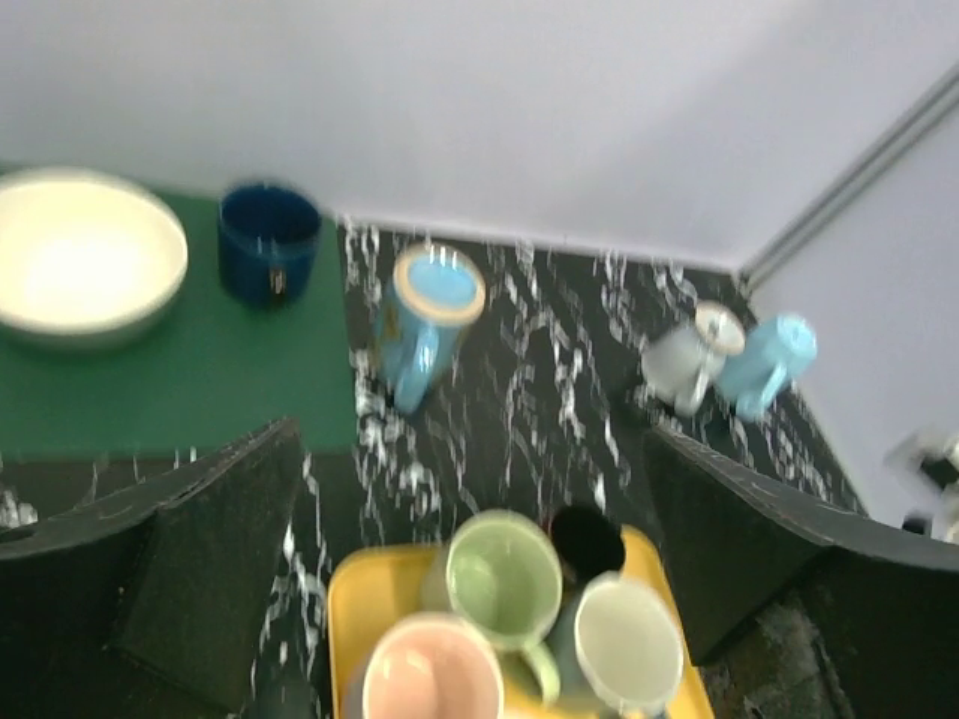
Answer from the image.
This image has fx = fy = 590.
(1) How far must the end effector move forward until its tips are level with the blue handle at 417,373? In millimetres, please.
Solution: 228
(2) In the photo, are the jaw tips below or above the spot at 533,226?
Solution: below
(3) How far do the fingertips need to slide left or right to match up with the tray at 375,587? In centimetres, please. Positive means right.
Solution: -8.1
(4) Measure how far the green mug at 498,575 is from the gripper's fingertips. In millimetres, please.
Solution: 348
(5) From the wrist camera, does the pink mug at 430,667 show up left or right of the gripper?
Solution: left
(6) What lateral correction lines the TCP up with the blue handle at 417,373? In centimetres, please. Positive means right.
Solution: -5.3
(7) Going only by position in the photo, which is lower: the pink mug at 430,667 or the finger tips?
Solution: the pink mug at 430,667
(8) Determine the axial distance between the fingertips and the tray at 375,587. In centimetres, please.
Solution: 7.8
